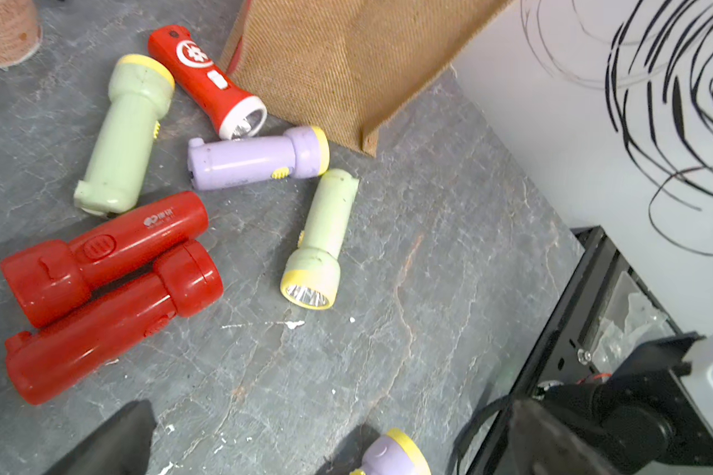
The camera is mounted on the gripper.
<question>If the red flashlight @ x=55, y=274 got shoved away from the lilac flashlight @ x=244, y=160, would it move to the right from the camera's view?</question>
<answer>No.</answer>
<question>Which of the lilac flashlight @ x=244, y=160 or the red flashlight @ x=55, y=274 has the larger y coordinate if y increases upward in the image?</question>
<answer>The lilac flashlight.</answer>
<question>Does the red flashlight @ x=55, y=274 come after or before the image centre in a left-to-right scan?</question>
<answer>Before.</answer>
